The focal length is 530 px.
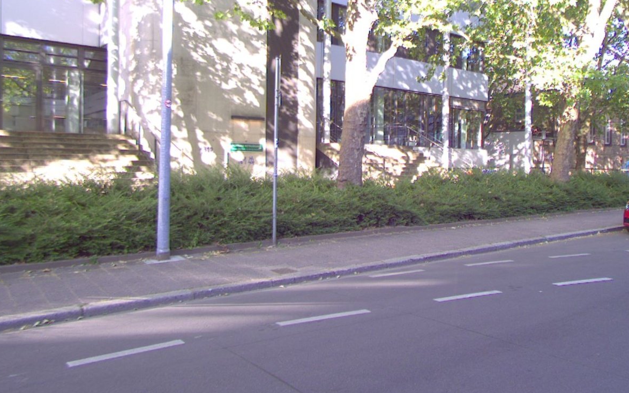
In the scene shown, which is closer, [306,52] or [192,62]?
[192,62]

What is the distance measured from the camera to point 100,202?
8835 mm

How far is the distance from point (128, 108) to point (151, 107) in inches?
39.1

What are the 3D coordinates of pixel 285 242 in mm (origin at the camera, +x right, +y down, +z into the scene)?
(-499, 785, 9611)

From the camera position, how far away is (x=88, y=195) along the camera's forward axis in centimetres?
874

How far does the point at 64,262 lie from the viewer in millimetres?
7565

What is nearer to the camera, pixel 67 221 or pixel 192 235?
pixel 67 221

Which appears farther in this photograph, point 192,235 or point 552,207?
point 552,207

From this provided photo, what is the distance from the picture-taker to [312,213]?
33.3 feet

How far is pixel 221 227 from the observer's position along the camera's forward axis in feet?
30.3

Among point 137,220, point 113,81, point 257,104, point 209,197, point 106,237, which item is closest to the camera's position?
point 106,237

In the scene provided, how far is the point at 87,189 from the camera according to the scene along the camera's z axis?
8913 mm

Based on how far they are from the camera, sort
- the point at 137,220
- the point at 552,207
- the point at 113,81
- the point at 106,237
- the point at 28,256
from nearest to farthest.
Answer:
the point at 28,256 → the point at 106,237 → the point at 137,220 → the point at 552,207 → the point at 113,81

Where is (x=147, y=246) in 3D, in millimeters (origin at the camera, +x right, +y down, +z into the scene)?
(-2558, 726, 8405)

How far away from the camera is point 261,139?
1848 cm

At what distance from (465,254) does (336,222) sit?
2574 millimetres

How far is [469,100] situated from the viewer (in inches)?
1292

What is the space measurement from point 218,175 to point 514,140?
3672cm

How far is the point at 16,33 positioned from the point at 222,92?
7302mm

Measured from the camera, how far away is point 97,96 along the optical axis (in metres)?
22.0

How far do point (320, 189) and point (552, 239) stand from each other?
5.17 meters

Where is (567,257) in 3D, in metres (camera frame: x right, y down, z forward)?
(4.30, 1.00, 8.86)

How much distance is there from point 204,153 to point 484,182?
878 cm
